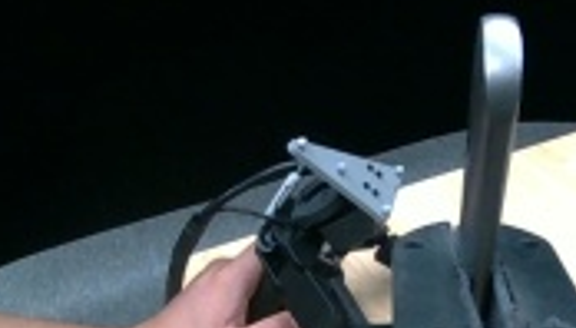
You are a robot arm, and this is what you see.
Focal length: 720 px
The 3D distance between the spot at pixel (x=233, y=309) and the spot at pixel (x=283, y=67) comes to 0.9 meters.
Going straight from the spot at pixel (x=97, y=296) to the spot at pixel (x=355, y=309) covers 1.3 meters.
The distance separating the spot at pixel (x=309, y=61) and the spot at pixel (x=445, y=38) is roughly 0.3 meters.
